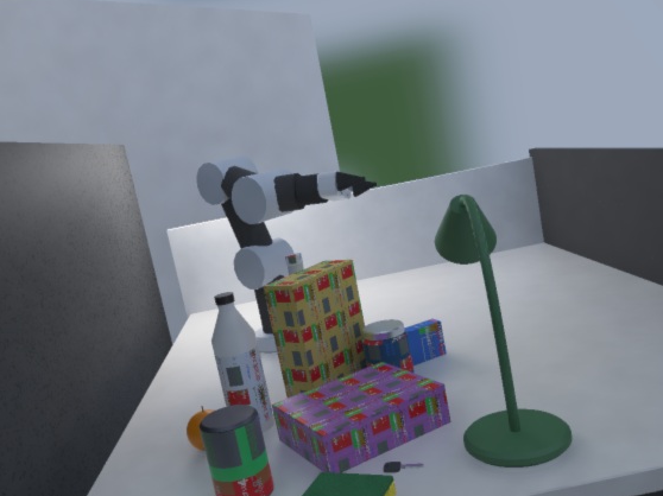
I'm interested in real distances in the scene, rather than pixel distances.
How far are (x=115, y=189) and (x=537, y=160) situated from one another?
3.828ft

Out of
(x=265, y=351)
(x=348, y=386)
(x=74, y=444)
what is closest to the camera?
(x=348, y=386)

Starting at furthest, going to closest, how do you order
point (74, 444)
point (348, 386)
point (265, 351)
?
point (265, 351), point (74, 444), point (348, 386)

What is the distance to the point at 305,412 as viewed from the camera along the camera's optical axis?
0.92 meters

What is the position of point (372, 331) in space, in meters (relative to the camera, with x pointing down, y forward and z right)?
(0.138, 1.093, 0.067)

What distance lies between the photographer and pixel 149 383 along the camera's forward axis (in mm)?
1642

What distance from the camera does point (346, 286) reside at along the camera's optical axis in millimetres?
1118

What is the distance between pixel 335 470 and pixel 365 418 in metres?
0.08

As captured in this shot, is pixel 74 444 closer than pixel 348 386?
No

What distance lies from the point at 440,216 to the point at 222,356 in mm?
1104

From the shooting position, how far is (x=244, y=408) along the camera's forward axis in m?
0.84

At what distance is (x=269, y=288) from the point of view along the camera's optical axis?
1.04 metres

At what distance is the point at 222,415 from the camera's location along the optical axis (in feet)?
2.72

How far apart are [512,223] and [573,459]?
1.26m

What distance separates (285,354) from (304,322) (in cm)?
6.8

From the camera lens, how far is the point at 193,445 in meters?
0.99

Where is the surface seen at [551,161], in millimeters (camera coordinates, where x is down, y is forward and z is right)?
(-233, 1817, 596)

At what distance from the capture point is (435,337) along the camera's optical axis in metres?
1.20

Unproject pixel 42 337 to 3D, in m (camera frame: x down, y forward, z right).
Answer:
(0.145, 1.070, -0.469)

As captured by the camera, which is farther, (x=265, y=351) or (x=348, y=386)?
(x=265, y=351)

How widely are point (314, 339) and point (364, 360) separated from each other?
139mm

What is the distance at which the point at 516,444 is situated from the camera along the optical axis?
80.9 cm
